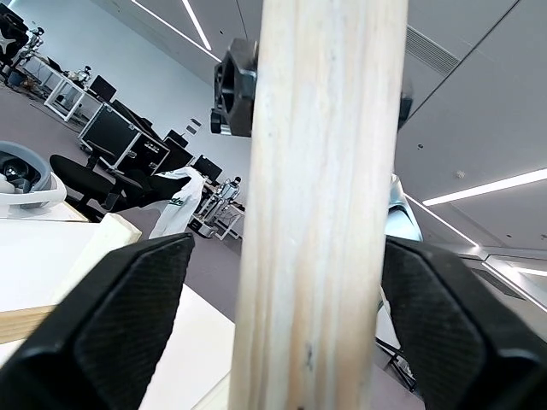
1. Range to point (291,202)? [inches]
Point (291,202) sits about 2.7 in away.
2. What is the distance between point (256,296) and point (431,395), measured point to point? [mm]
Just about 48 mm.
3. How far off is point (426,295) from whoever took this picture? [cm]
Point (426,295) sits about 6.3 cm away.
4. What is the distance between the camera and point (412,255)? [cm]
The camera is 7.0 cm from point (412,255).
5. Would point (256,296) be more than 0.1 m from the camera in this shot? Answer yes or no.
No
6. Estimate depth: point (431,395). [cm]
6.2 cm, roughly.
